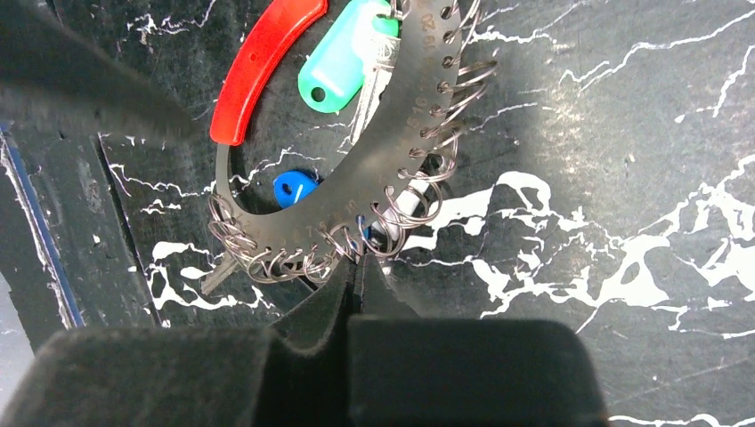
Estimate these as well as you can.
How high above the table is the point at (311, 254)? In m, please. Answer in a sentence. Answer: Its height is 0.018 metres.
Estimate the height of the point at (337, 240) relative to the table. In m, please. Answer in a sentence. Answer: It's 0.019 metres up.
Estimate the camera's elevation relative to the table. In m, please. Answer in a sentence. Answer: It's 0.154 metres up.
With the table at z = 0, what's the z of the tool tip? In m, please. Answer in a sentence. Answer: The tips are 0.023 metres up.
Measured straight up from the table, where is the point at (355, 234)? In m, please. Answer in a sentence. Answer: Its height is 0.019 metres.
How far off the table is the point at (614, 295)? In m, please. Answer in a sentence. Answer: It's 0.000 metres up.
